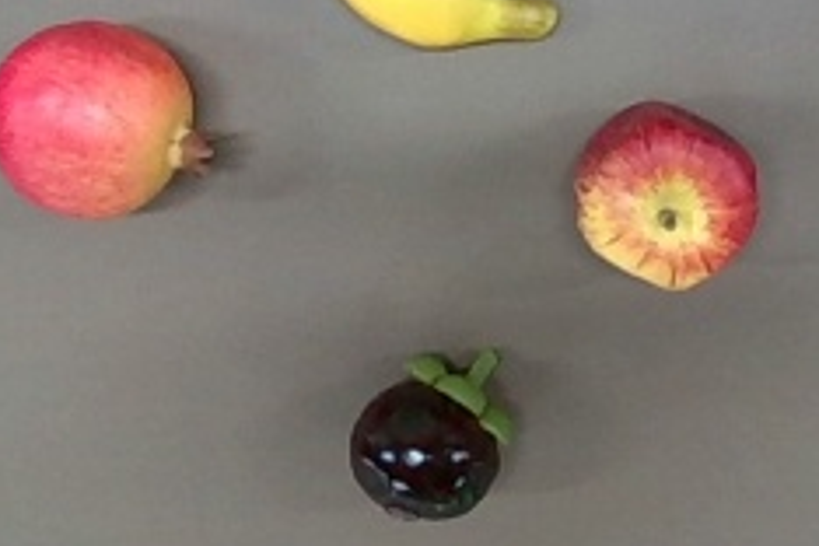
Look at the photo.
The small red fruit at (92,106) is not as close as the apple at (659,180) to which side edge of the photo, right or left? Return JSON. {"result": "right"}
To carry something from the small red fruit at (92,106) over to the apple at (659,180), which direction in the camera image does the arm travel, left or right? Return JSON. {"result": "right"}
